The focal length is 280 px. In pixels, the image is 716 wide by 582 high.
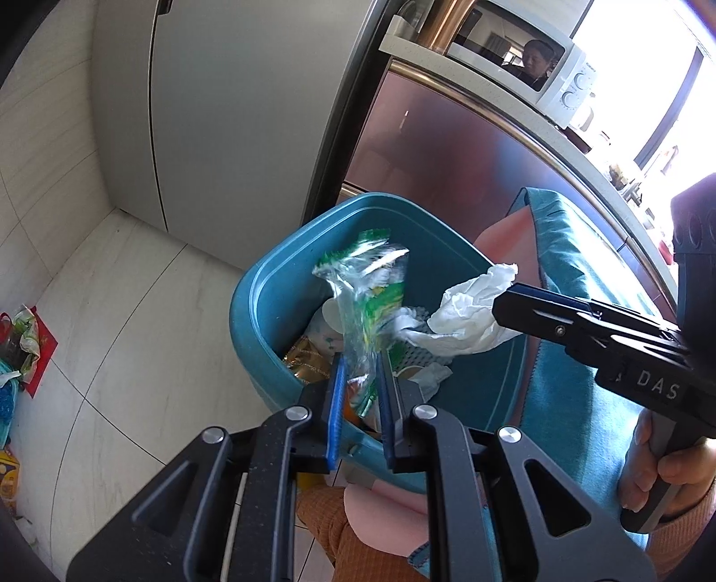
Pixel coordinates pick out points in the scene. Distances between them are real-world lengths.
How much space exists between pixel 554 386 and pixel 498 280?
8.0cm

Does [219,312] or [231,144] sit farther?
[219,312]

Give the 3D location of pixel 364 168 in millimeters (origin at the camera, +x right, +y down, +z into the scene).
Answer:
(7, -272, 579)

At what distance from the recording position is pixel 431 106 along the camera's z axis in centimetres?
43.0

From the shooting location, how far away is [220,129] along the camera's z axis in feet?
1.536

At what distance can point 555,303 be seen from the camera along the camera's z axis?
106 mm

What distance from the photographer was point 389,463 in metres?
0.067

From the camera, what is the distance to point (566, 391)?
12.5 centimetres

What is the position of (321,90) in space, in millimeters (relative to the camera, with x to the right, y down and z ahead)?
(-69, -342, 381)

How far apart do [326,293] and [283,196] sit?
37.9cm

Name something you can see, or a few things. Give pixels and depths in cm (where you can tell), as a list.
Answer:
- green snack wrapper (367, 296)
- tissue (470, 314): 14.2 cm
- brown cabinet (448, 157): 50.2 cm
- blue trash bin (264, 309)
- grey fridge (233, 112): 43.5 cm
- microwave (528, 63)

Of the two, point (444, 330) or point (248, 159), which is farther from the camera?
point (248, 159)

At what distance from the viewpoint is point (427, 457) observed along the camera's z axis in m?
0.065

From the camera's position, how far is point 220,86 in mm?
388

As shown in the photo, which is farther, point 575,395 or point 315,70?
point 315,70

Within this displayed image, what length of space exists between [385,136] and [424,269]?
387 millimetres

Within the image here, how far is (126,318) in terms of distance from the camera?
64.5 cm

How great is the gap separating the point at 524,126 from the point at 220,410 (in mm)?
982
